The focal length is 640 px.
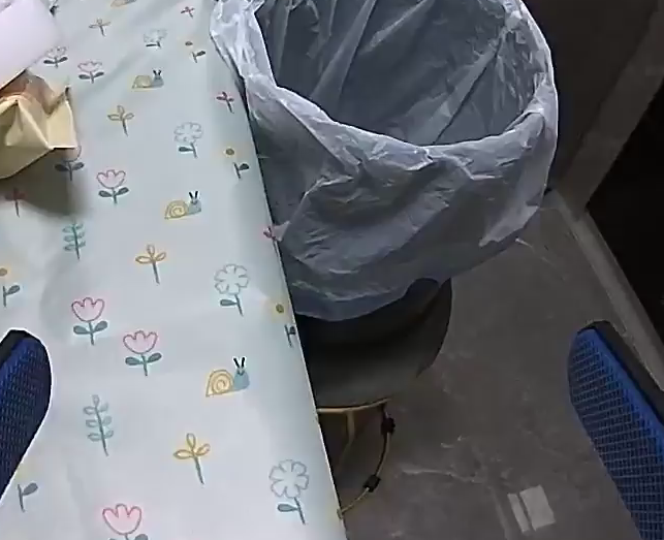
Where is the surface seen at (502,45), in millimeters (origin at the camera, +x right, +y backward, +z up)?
(141, -486, 178)

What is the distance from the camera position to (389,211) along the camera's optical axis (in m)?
0.395

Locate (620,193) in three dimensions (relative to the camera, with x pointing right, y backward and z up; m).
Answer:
(0.583, -1.198, 0.137)

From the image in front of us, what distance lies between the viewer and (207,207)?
32.1 cm

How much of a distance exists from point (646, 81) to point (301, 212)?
3.110ft

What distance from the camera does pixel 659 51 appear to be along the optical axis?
3.286 ft

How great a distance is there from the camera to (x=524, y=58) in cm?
46.6

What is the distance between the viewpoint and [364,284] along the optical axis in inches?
17.50

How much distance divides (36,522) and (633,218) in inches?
47.40

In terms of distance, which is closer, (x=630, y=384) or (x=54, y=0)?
(x=630, y=384)

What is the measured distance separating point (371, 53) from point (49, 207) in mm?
365

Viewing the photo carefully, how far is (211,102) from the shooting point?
1.184ft

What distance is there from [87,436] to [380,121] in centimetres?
46.6

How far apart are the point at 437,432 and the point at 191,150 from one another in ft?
2.785

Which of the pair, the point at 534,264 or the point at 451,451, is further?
the point at 534,264

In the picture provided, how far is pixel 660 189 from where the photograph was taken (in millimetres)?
1084

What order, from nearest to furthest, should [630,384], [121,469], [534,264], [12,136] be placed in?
1. [630,384]
2. [121,469]
3. [12,136]
4. [534,264]

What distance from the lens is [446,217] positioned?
0.401m

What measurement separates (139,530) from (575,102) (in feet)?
3.762

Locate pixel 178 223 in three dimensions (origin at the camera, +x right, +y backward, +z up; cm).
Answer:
(-7.6, -31.1, 2.2)

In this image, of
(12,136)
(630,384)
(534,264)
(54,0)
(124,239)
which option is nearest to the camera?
(630,384)

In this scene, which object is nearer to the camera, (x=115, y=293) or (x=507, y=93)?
(x=115, y=293)

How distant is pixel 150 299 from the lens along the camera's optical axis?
28.5 centimetres
